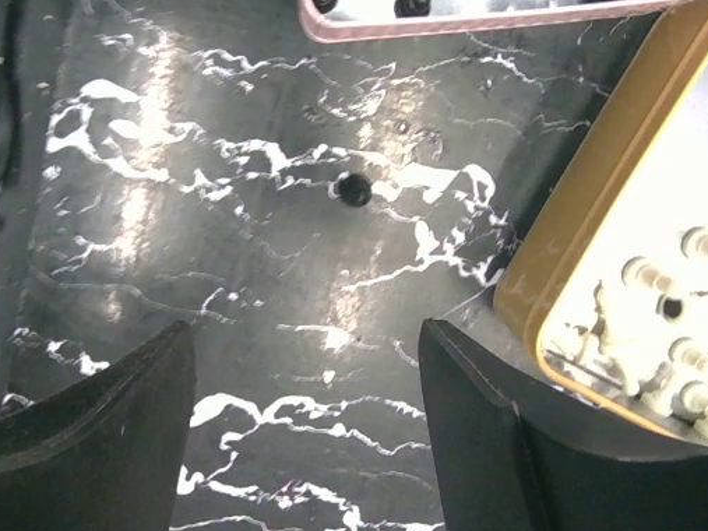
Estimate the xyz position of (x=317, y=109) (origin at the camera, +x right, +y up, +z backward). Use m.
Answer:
(-0.018, 0.074, -0.287)

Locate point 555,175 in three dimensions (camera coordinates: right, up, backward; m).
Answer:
(0.099, 0.045, -0.306)

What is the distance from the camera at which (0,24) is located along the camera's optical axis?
0.268m

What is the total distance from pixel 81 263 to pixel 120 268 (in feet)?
0.064

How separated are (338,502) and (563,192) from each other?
0.206m

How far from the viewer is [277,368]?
31.9 cm

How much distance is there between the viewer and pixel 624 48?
293 mm

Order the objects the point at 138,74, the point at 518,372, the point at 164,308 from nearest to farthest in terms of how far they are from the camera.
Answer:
the point at 518,372 → the point at 138,74 → the point at 164,308

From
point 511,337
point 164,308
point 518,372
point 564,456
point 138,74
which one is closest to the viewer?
point 564,456

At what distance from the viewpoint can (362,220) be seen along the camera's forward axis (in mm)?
302

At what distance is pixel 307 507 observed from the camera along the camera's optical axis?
1.121 feet

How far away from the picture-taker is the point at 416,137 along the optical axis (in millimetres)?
294

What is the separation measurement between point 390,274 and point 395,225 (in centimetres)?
2.5

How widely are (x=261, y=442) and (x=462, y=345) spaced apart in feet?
0.767

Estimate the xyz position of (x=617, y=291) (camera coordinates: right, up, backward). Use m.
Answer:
(0.133, -0.013, -0.314)

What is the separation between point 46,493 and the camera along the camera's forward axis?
6.3cm

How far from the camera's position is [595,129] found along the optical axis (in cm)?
29.4

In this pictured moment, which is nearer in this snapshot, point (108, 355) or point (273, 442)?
point (108, 355)

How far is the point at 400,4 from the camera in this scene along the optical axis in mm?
272

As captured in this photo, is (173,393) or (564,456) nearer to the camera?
(564,456)

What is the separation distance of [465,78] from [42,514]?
0.882 feet

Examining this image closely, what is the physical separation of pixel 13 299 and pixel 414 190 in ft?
0.690

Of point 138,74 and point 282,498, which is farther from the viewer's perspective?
point 282,498
